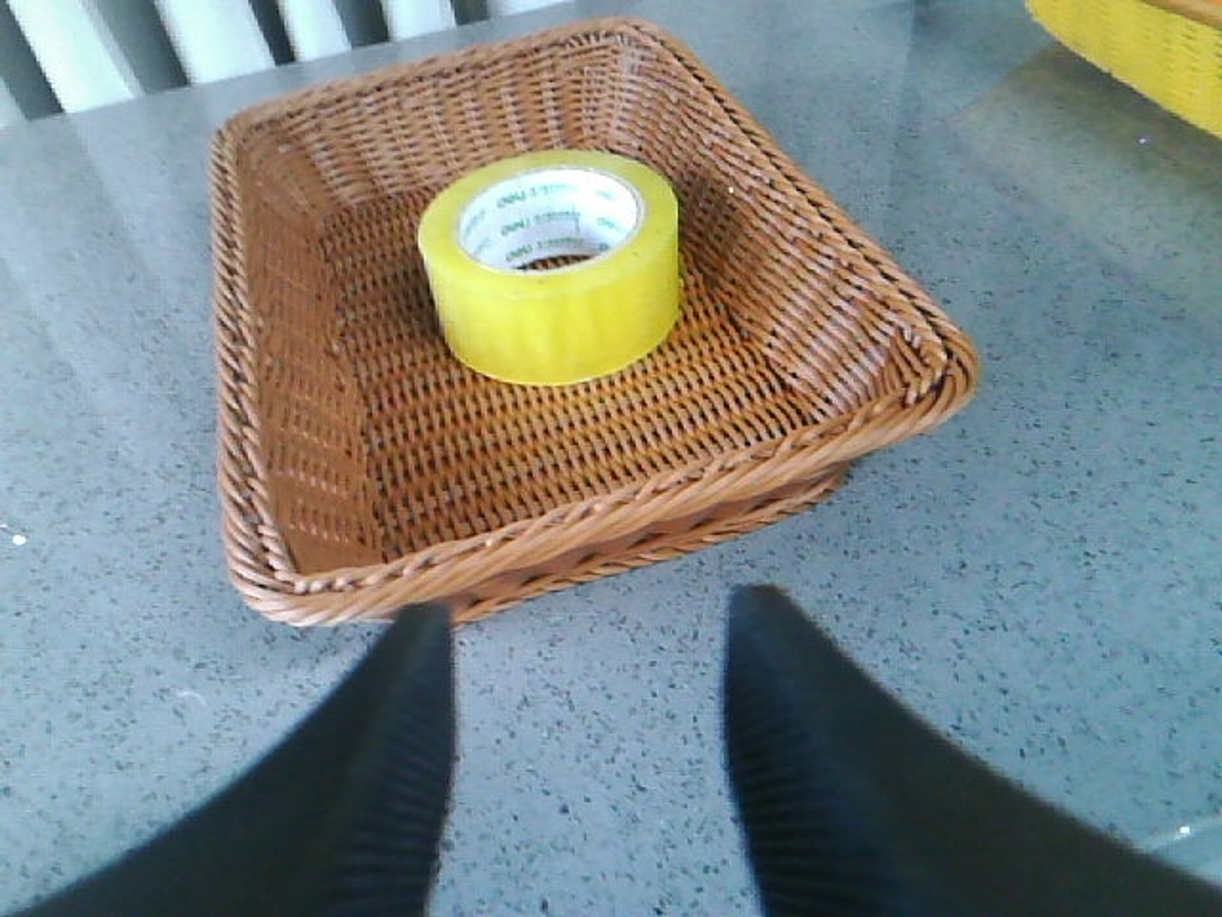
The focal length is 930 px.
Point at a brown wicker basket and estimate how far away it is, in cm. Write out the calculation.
Location: (392, 476)
Edges: (220, 401), (853, 227)
Size in the image = sqrt((853 - 220)^2 + (401 - 227)^2) = 656 px
Actual size ≈ 23.9 cm
Depth = focal length * actual size / size in the image = 930 * 23.9 / 656 = 33.9 cm
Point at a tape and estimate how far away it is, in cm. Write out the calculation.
Location: (558, 325)
Edges: (429, 271), (677, 264)
Size in the image = sqrt((677 - 429)^2 + (271 - 264)^2) = 248 px
Actual size ≈ 10.2 cm
Depth = focal length * actual size / size in the image = 930 * 10.2 / 248 = 38.2 cm
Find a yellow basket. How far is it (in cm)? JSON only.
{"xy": [1159, 46], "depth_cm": 47.3}
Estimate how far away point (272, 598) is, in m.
0.260
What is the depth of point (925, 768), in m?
0.077
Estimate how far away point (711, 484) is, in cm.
27.3
